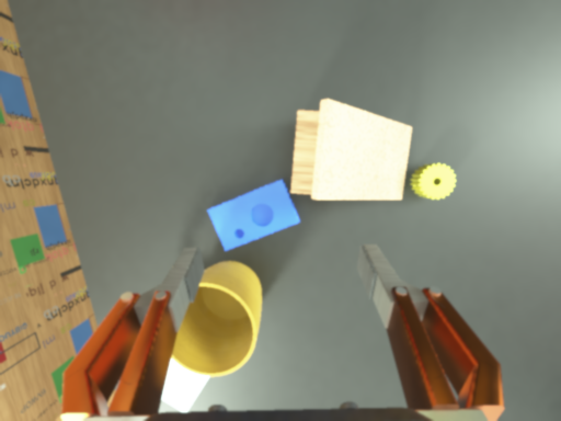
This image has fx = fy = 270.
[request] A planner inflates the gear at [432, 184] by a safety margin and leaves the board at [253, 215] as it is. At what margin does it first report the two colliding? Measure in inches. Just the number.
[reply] 4
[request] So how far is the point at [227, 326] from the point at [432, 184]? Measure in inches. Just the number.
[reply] 9
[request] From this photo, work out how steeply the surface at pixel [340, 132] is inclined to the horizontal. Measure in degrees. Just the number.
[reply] 42
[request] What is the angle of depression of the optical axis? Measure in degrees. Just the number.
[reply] 81
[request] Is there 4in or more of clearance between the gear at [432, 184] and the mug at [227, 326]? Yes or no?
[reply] Yes.
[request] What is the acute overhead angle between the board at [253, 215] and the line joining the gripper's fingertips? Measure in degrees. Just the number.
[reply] 21
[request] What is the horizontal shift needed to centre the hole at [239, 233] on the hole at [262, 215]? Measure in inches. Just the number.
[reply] 1
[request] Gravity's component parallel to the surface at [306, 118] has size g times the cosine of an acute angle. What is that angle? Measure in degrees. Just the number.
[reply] 90
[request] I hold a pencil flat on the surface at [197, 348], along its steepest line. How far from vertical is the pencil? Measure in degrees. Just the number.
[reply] 3
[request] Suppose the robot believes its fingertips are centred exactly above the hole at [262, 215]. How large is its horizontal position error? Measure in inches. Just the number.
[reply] 1
